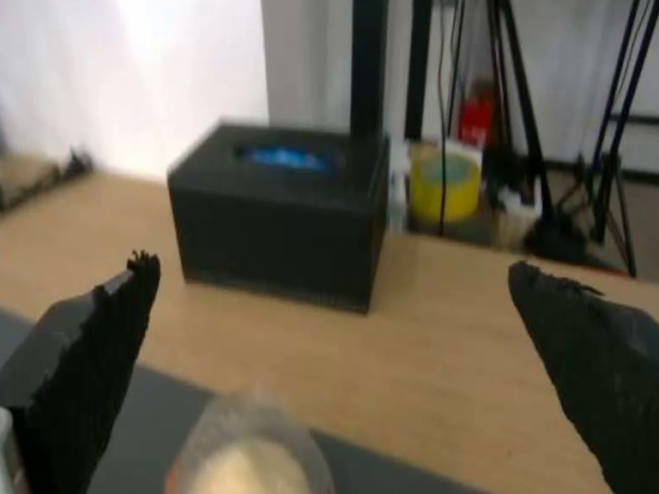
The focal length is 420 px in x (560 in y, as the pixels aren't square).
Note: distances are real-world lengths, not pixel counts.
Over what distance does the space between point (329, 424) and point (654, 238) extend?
7.657ft

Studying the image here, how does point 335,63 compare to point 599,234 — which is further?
point 599,234

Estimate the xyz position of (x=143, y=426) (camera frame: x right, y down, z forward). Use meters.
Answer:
(-0.145, 0.106, 0.313)

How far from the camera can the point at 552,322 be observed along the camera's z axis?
0.108 meters

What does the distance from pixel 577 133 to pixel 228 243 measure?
2549mm

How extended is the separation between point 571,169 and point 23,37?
265.3 cm

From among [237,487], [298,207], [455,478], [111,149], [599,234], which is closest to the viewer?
[237,487]

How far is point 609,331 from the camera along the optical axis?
9.1cm

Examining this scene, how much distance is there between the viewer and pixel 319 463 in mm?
259

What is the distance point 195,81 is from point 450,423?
426 millimetres

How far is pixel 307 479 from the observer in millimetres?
244

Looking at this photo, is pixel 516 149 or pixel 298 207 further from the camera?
pixel 516 149

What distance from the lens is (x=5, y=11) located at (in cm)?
58.7

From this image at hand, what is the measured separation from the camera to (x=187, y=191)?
39.2 centimetres

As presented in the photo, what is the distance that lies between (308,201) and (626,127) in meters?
2.588

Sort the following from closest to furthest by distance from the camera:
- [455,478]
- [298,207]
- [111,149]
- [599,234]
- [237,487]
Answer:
[237,487] → [455,478] → [298,207] → [111,149] → [599,234]

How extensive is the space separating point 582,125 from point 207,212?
255.6 cm

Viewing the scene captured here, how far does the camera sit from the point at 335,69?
27.61 inches

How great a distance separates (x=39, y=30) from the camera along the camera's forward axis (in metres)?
0.578

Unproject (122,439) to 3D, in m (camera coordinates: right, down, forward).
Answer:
(-0.159, 0.111, 0.304)

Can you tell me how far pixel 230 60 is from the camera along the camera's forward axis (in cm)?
50.5

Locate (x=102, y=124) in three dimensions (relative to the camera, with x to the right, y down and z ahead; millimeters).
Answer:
(-340, -138, 606)

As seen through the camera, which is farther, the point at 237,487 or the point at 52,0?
the point at 52,0
